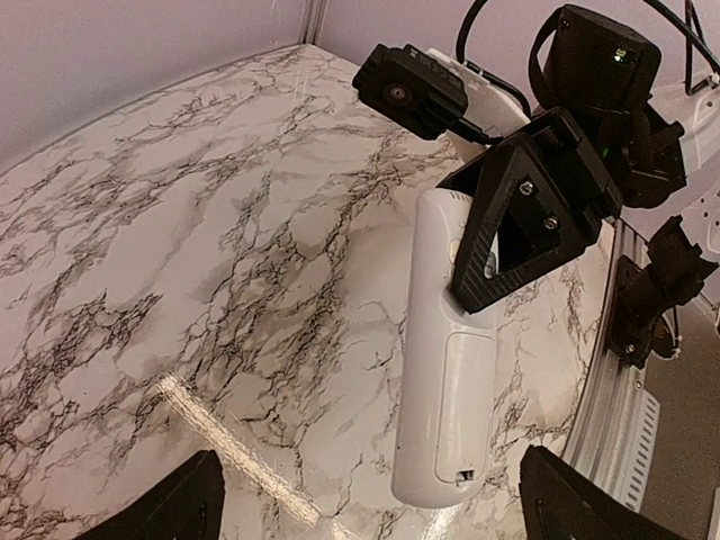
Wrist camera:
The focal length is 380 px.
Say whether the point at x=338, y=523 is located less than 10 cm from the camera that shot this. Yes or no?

No

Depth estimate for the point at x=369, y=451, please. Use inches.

10.8 in

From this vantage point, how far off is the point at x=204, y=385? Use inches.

10.7 in

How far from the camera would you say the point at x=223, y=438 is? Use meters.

0.253 m

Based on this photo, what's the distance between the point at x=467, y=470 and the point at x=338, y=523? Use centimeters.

15.5 cm

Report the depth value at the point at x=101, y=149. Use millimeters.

388 mm

